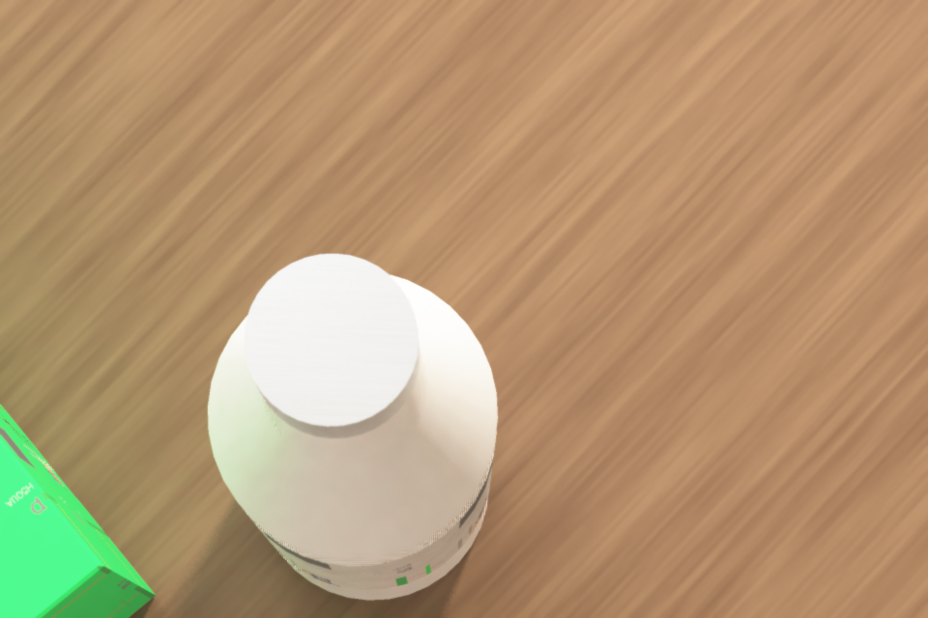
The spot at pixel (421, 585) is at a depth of 65.4 cm.
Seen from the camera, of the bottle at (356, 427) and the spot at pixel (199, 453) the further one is the spot at pixel (199, 453).
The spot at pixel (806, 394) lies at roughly 67.5 cm from the camera.
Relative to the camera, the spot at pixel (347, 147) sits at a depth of 68.6 cm.
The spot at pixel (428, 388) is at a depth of 49.6 cm.
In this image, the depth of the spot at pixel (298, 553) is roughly 55.2 cm.
